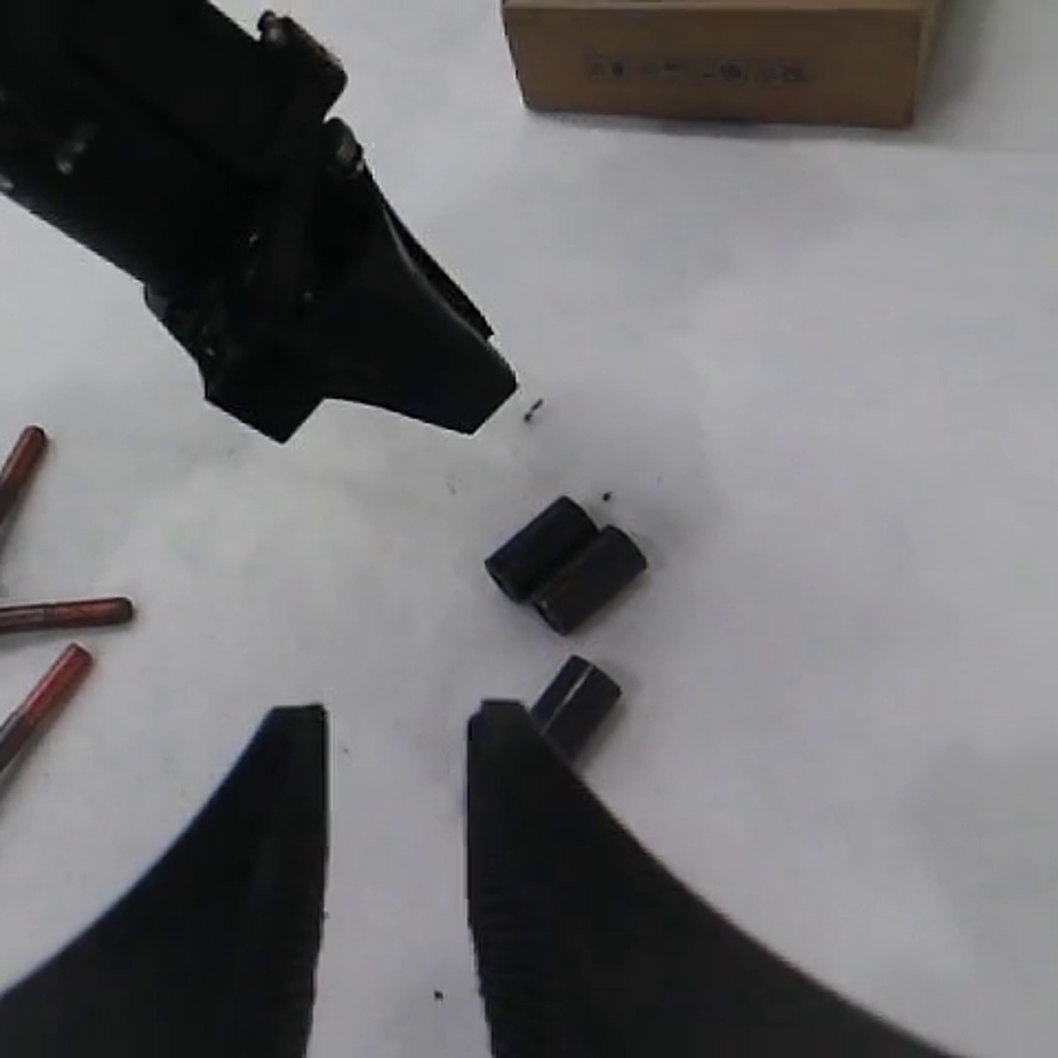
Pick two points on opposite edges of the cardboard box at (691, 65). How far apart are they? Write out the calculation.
True span ~ 14.9 cm
Edges: (514, 65), (924, 65)
Apparent span = 924 - 514 = 410 px
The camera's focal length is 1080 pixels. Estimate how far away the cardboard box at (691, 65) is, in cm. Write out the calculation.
Distance = focal length * true span / apparent span = 1080 * 14.9 / 410 = 39.2 cm
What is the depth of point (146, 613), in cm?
37.9
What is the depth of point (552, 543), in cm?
33.1
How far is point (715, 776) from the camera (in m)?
0.296
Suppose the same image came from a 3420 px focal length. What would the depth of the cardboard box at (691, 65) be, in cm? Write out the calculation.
Distance = focal length * true span / apparent span = 3420 * 14.9 / 410 = 124.3 cm
